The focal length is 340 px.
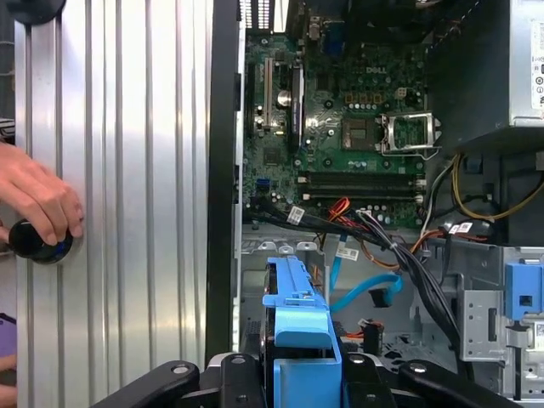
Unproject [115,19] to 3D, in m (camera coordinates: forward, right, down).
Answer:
(0.449, -0.208, -0.254)

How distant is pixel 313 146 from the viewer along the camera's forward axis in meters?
0.43

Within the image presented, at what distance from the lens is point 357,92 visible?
0.43 m

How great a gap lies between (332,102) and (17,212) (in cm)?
40.9

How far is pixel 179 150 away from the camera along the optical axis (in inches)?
17.72

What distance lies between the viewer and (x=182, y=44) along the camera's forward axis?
45.0 centimetres

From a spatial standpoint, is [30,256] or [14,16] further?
[14,16]

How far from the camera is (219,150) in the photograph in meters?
0.27

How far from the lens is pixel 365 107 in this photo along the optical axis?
43.2 cm

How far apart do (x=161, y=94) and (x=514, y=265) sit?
0.43 m

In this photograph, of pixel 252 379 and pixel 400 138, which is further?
pixel 400 138

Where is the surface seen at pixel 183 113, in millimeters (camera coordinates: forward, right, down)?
(449, -116, -126)

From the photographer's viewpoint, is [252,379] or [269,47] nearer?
[252,379]

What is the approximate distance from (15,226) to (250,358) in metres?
0.41

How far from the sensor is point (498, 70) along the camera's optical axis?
0.31 m

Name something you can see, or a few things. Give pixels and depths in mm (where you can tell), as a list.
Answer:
- black knob (38, 242): 392 mm
- blue cable (361, 286)

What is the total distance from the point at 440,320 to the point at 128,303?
0.37 m

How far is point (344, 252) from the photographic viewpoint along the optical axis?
38.9 cm
